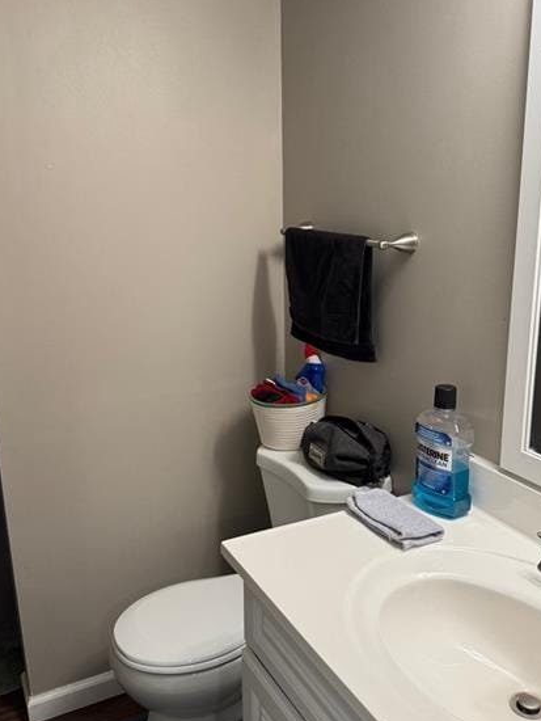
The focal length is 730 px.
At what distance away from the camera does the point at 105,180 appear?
1853 millimetres

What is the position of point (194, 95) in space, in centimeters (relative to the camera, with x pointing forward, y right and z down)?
(191, -20, -69)

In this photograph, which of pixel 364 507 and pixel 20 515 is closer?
pixel 364 507

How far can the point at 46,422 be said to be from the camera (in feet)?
6.28

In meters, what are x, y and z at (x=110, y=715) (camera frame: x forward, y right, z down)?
(2.09, -0.46, 1.02)

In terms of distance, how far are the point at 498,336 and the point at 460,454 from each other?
25 centimetres

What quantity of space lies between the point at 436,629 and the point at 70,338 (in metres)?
1.16

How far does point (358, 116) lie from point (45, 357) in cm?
98

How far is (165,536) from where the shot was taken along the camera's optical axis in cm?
216

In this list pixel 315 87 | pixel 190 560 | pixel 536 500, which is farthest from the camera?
pixel 190 560

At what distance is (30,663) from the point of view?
203 cm

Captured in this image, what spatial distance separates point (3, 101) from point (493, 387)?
1.28m

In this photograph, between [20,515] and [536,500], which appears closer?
[536,500]

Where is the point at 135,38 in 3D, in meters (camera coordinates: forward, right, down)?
(1.81, -0.33, -0.80)

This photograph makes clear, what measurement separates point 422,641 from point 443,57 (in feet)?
3.63

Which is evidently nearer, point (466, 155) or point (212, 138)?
point (466, 155)

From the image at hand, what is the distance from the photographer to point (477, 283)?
144 cm

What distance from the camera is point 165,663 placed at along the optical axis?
1.64 metres

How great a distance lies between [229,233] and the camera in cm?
204

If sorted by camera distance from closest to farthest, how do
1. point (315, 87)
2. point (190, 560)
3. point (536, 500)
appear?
1. point (536, 500)
2. point (315, 87)
3. point (190, 560)

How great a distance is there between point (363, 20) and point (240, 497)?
53.7 inches

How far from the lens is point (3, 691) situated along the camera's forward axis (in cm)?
217

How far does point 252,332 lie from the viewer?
2.14 m
